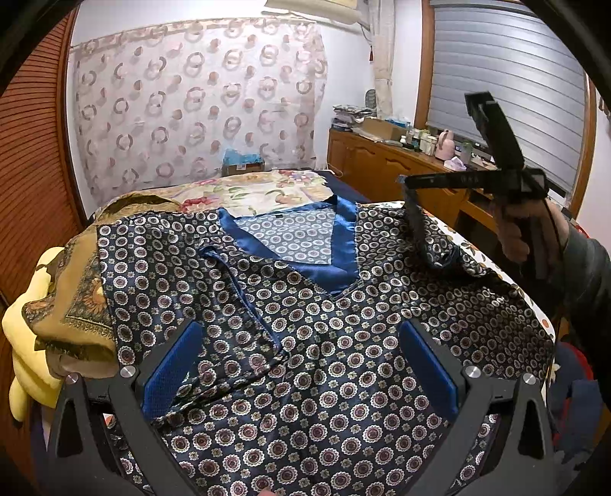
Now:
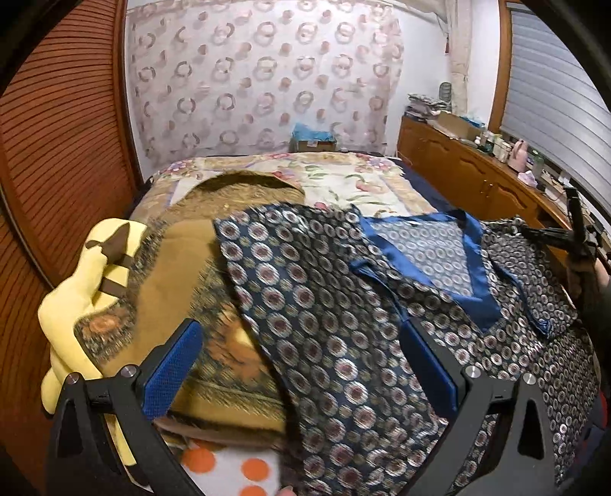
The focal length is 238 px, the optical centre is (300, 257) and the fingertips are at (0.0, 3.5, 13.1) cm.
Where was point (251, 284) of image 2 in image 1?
[110, 260]
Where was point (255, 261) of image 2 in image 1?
[116, 247]
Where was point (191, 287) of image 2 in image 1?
[82, 269]
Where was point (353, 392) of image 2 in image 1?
[168, 331]
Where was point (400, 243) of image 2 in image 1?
[260, 232]
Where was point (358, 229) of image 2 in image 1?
[215, 225]
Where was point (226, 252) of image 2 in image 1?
[100, 243]
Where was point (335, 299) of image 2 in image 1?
[171, 271]
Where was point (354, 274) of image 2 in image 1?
[201, 257]
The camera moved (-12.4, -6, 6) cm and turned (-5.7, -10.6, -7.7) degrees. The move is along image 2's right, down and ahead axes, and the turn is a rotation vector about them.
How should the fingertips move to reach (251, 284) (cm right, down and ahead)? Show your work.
In image 1: (110, 260)
Lens distortion: too large to triangulate
Depth ≈ 15.9 cm
Right of the camera = (x − centre x) × depth / focal length = (251 − 300) × 15.9 / 238 = -3.3 cm
Down from the camera = (y − centre y) × depth / focal length = (284 − 257) × 15.9 / 238 = 1.8 cm
From the fingertips = (right, down, depth) − fingertips = (-3.3, 1.8, 15.9) − (0.0, 3.5, 13.1) = (-3.3, -1.7, 2.8) cm
Between the fingers? no
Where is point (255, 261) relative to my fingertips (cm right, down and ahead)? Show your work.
In image 1: (116, 247)
Lens distortion: too large to triangulate
Depth ≈ 17.1 cm
Right of the camera = (x − centre x) × depth / focal length = (255 − 300) × 17.1 / 238 = -3.2 cm
Down from the camera = (y − centre y) × depth / focal length = (261 − 257) × 17.1 / 238 = 0.3 cm
From the fingertips = (right, down, depth) − fingertips = (-3.2, 0.3, 17.1) − (0.0, 3.5, 13.1) = (-3.2, -3.2, 4.0) cm
Between the fingers? no
